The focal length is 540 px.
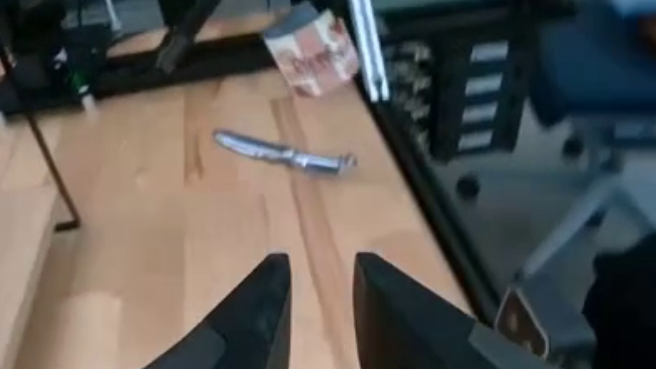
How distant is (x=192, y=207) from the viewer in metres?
0.465

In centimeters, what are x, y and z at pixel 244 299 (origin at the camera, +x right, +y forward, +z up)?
(-1.3, 8.1, -1.7)

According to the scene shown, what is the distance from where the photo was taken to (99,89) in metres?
0.619

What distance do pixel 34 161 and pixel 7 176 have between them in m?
0.031

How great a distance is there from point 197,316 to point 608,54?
1128 millimetres

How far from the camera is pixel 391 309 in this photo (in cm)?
8.1

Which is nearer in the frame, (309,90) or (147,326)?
(147,326)

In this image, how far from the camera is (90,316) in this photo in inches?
14.86

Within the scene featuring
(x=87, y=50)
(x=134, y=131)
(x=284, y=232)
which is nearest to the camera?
(x=284, y=232)

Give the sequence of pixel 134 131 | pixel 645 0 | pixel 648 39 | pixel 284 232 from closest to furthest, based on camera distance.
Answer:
pixel 284 232 < pixel 134 131 < pixel 645 0 < pixel 648 39

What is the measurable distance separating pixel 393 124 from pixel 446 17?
21.5 centimetres

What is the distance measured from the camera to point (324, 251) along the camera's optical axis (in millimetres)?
418

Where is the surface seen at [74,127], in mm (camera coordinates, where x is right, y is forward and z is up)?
(-286, 579, 64)

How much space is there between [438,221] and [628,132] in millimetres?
902

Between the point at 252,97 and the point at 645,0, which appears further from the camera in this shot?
the point at 645,0

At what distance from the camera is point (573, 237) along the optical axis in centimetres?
150.8

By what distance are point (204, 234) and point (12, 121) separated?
33.7 cm

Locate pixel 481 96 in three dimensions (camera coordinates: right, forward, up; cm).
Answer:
(19.5, 72.3, 11.5)

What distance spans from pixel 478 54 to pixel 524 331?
1.475ft

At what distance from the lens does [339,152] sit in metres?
0.515

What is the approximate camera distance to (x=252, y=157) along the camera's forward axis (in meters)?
0.515

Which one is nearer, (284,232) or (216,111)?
(284,232)

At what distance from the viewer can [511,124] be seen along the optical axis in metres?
0.759
